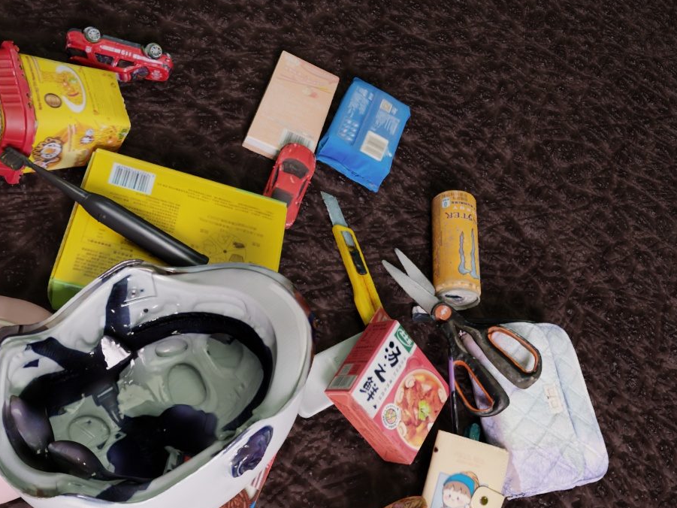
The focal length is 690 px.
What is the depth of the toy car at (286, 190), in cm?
81.6
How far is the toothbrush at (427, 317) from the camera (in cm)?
85.8
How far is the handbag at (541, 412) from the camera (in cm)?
79.5
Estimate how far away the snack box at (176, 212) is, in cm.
71.1
